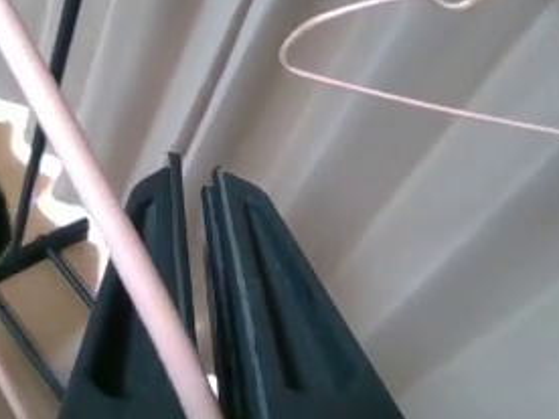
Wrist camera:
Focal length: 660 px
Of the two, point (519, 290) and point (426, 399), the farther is point (426, 399).
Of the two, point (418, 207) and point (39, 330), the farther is point (39, 330).
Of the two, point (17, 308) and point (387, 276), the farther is point (17, 308).
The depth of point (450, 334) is 0.893 m.
